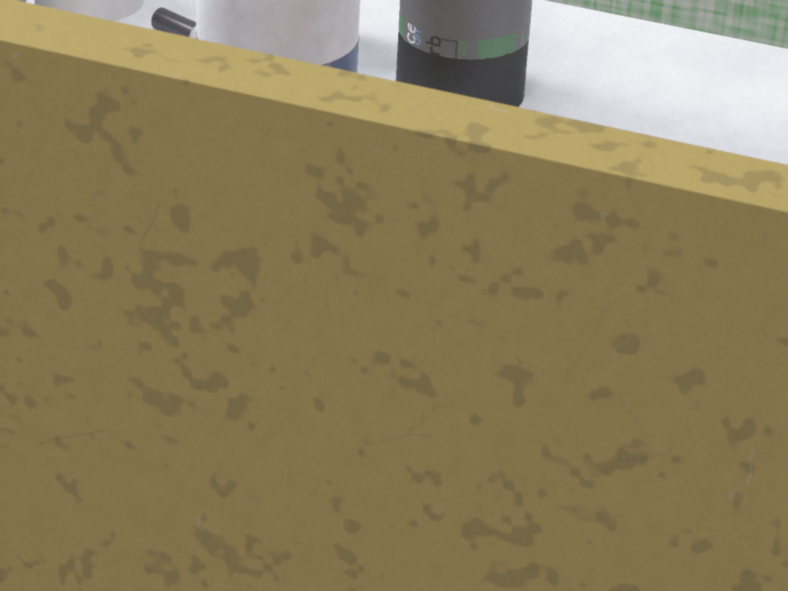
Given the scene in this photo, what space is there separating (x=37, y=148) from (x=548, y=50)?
94.1 cm

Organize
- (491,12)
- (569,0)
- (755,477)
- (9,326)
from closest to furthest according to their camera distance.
1. (755,477)
2. (9,326)
3. (491,12)
4. (569,0)

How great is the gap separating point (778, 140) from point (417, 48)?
21.4 cm

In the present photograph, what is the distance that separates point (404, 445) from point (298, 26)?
0.557 metres

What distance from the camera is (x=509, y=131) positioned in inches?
20.47

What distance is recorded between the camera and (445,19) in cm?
135.8

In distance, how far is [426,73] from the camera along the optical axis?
138.1cm

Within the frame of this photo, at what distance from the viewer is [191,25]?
1449 mm

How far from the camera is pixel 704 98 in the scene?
142.9 centimetres

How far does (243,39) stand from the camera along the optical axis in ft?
3.606

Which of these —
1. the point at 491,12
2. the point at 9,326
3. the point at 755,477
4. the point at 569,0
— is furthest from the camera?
the point at 569,0

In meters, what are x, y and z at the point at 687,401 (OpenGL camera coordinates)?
(0.064, -0.023, -0.527)

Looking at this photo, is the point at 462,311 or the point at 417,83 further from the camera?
the point at 417,83

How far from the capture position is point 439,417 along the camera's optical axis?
1.816 feet

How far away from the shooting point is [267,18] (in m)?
1.091

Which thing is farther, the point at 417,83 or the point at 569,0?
the point at 569,0

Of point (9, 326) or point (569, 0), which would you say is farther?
point (569, 0)

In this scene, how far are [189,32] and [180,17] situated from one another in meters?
0.015

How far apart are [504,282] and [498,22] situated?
0.847 meters

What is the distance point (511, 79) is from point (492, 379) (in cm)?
86.0

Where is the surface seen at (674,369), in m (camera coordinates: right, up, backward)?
(0.061, -0.016, -0.525)

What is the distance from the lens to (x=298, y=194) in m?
0.537

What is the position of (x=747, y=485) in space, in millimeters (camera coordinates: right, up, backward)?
(78, -42, -533)
